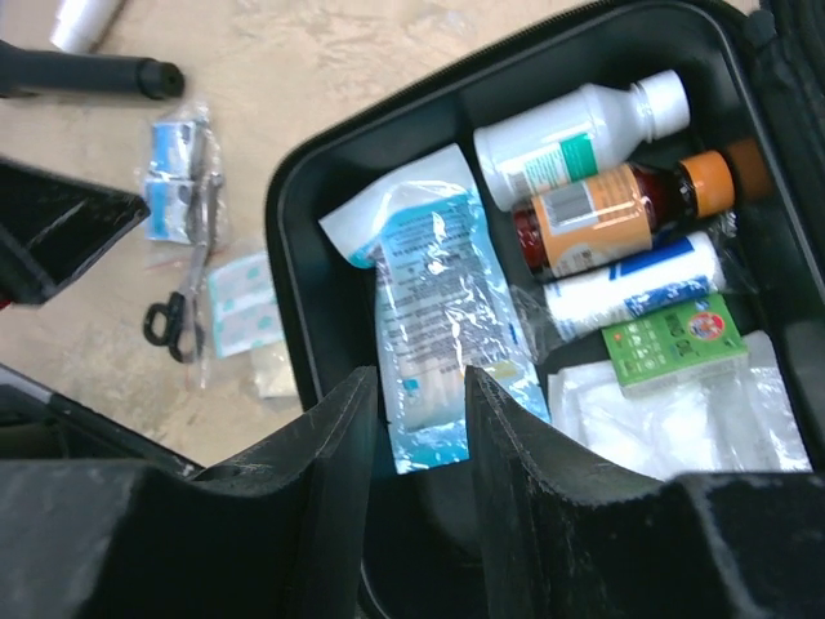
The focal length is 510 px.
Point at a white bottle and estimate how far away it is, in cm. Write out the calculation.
Position in the image: (576, 136)
Edge pixels: (484, 173), (684, 91)
Span in the image = sqrt((684 - 484)^2 + (173 - 91)^2) = 216 px
Physical span: about 9.9 cm
Distance = focal length * physical span / span in the image = 510 * 9.9 / 216 = 23.4 cm
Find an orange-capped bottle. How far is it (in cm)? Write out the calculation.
Position in the image: (585, 225)
Edge pixels: (521, 245), (730, 175)
Span in the image = sqrt((730 - 521)^2 + (245 - 175)^2) = 220 px
Physical span: about 9.8 cm
Distance = focal length * physical span / span in the image = 510 * 9.8 / 220 = 22.7 cm
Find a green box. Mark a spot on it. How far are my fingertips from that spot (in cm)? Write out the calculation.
Where the fingertips would meet: at (418, 378), depth: about 14.9 cm
Green box: at (689, 341), depth: about 23.6 cm
Forward = object depth - fingertip depth = 23.6 - 14.9 = 8.7 cm
Right of the fingertips: about 12.6 cm
Down from the fingertips: about -0.7 cm
Distance = sqrt(forward^2 + right^2 + down^2) = sqrt(8.7^2 + 12.6^2 + (-0.7)^2) = 15.3 cm
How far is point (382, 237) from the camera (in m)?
0.29
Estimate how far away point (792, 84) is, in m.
0.18
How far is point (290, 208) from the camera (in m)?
0.27
